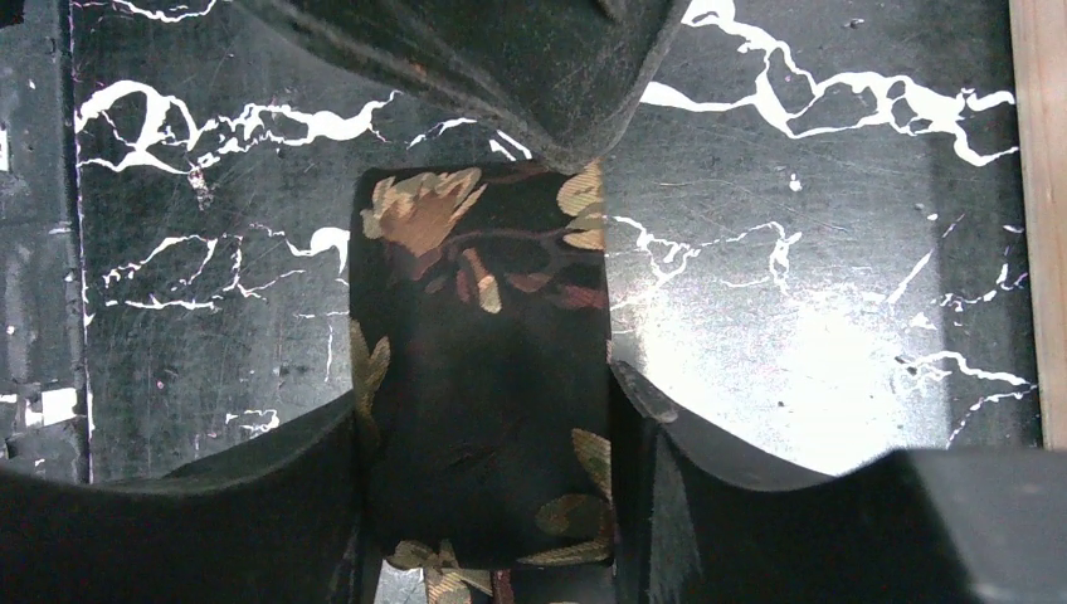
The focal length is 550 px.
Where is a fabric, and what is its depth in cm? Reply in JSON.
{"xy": [480, 282], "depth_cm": 10.5}
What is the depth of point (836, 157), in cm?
15.3
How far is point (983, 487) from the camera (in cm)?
3.3
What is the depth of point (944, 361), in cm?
15.1
